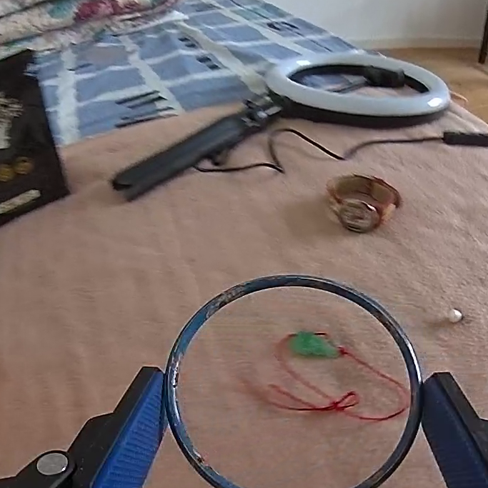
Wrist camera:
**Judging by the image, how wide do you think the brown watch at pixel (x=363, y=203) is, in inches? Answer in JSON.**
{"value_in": 2.5}

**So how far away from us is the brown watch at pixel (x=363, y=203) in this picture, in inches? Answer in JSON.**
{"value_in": 13.8}

